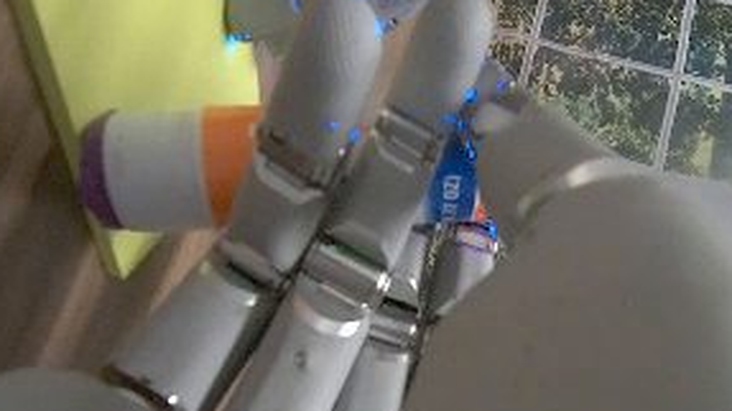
Farther one, the glue stick at x=167, y=167 or the point at x=503, y=351?
glue stick at x=167, y=167
Compute the depth of the sticky note at x=126, y=3 in camera coordinates. (in millimeters) Number only.
149
Depth of the point at x=468, y=49 from the viewer? (in millimeters) Number only.
105
Between the glue stick at x=167, y=167 and the sticky note at x=126, y=3, how far is it? (in millimeters) Number only.
35
Estimate how far from the lens the point at x=126, y=261 is. (in millimeters) Number only.
172
Distance between the point at x=396, y=174 and the point at x=406, y=187 please
(in millimeters) Number only.
3
The point at x=396, y=174 and the point at x=521, y=200: which one is nearer to the camera?
point at x=521, y=200
